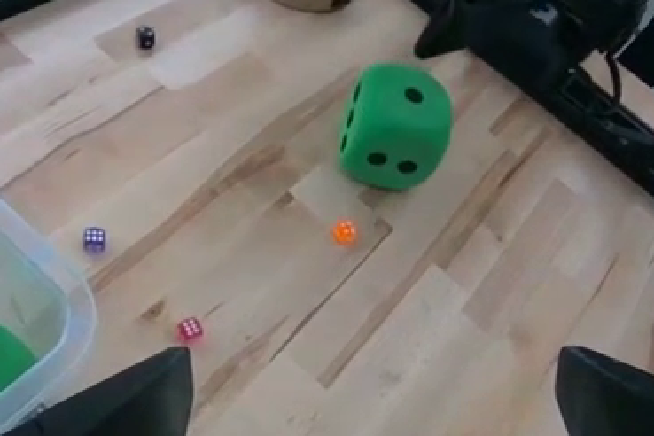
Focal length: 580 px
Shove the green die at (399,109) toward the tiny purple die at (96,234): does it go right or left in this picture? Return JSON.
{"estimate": "left"}

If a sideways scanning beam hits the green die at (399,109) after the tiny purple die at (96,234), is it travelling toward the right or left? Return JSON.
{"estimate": "right"}

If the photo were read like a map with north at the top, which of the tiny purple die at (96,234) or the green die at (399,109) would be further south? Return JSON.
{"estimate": "the tiny purple die"}

